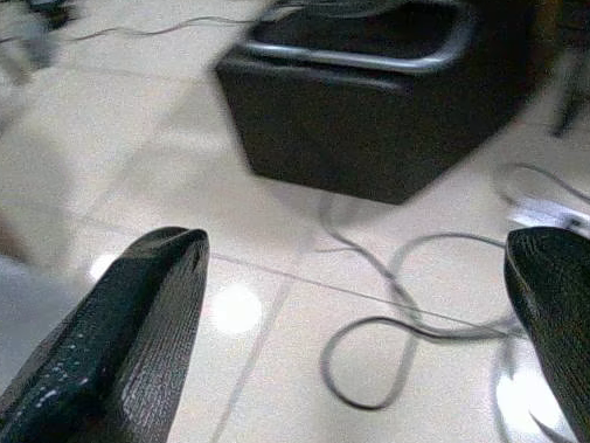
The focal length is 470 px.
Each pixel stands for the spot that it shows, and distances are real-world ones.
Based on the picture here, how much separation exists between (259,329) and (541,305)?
32.93 inches

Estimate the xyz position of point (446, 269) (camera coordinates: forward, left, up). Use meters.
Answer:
(0.888, -0.288, -0.090)

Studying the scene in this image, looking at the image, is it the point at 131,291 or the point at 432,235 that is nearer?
the point at 131,291

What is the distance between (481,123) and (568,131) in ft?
0.77

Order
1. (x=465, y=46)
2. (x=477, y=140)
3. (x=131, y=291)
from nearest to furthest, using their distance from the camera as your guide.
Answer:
(x=131, y=291)
(x=465, y=46)
(x=477, y=140)

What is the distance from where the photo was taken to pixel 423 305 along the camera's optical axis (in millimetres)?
857

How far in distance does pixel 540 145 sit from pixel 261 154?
620 mm

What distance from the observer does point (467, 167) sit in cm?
102.1

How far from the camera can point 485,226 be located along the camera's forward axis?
92.3 cm

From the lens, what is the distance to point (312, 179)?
1.03m

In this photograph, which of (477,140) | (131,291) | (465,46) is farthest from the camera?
(477,140)

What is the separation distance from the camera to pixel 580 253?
0.08 meters

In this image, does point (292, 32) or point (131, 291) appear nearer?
point (131, 291)

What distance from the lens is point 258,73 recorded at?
33.86 inches

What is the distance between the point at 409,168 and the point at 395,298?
248 mm

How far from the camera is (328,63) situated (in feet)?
2.69

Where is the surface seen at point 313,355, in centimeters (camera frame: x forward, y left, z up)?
(84.6, -3.4, -23.6)

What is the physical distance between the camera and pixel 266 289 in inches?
36.93

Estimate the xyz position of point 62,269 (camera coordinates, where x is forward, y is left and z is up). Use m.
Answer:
(1.069, 0.506, -0.104)

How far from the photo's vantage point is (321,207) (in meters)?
1.03

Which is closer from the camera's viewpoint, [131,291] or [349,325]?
[131,291]

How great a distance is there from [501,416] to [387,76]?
1.879 ft

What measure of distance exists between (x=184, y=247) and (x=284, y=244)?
90.6 cm
